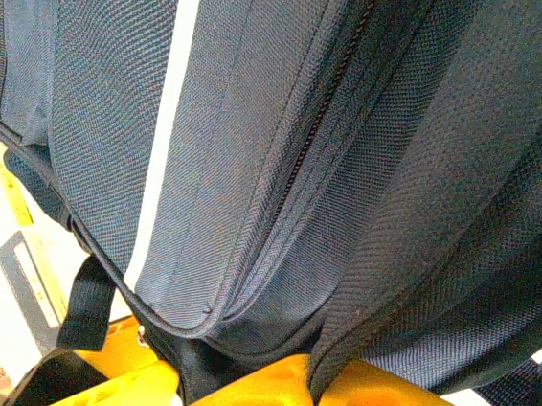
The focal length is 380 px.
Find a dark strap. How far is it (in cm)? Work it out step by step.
Position in the image: (83, 329)
Opposite edges: (70, 300), (109, 309)
Apparent size = √((109 − 70)² + (309 − 300)²) = 40 px
Real size ≈ 2.5 cm
Depth = focal length × real size ÷ apparent size = 380 × 2.5 ÷ 40 = 23.8 cm
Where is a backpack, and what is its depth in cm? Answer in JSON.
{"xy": [339, 181], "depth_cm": 10.2}
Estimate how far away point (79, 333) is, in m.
0.22
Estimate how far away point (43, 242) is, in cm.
37.6
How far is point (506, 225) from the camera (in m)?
0.09
